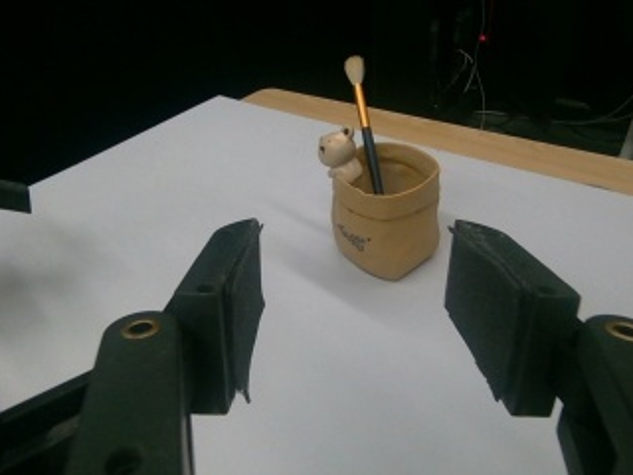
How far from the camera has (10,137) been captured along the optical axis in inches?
30.95

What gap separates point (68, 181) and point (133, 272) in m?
0.24

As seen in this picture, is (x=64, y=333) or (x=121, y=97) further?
(x=121, y=97)

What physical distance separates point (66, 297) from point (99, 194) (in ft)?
0.57

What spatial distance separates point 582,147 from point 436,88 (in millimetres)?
622

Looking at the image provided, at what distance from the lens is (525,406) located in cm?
7.8

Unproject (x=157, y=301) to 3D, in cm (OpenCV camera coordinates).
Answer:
(-12.9, 5.2, 34.8)

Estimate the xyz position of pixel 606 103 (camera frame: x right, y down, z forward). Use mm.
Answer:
(1169, -539, 1718)

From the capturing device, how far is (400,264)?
31.0 cm

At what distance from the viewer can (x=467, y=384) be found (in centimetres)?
24.9

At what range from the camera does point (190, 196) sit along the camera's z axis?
46.8cm

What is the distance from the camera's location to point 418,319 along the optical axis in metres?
0.29

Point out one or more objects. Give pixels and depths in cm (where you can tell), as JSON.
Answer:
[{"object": "brush", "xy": [361, 119]}, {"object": "pot", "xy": [386, 224], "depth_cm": 28.8}]

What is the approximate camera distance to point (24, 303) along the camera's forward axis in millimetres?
368

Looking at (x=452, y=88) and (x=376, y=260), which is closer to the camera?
(x=376, y=260)

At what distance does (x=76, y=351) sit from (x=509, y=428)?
0.30 metres

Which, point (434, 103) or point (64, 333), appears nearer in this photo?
point (64, 333)

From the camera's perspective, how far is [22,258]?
0.42 meters
